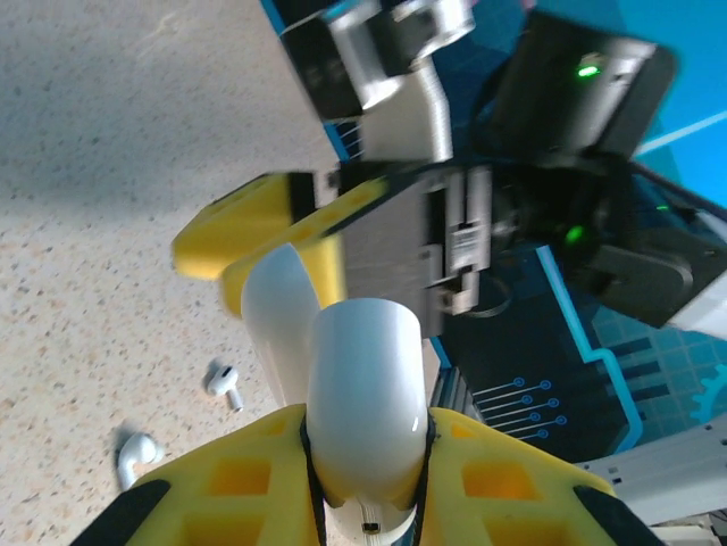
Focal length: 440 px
From where this photo was taken, how far away is the surface at (141, 248)?
A) 13.6 centimeters
B) 29.4 centimeters
B) 29.4 centimeters
The white charging case located at (364, 397) from the surface at (198, 26), distance?
A) 50.2 centimeters
B) 205.7 centimeters
C) 80.4 centimeters
D) 128.6 centimeters
A) 50.2 centimeters
Distance, the surface at (408, 332) to the surface at (692, 147)?
A) 67.9 centimeters
B) 104.7 centimeters
A) 67.9 centimeters
How far does the camera sit from the white charging case located at (364, 397)?
A) 6.8 centimeters
B) 14.0 centimeters
C) 1.6 centimeters
D) 3.4 centimeters
A) 6.8 centimeters
Is the surface at (198, 26) less than 30 centimeters from the camera?
A) No
B) Yes
A) No
How far is the surface at (250, 267) located from the surface at (275, 470)?
A) 4.7 centimeters
B) 2.9 centimeters
C) 7.6 centimeters
C) 7.6 centimeters
Which is at less depth: the surface at (692, 147) or the surface at (275, 470)?
A) the surface at (275, 470)
B) the surface at (692, 147)
A) the surface at (275, 470)
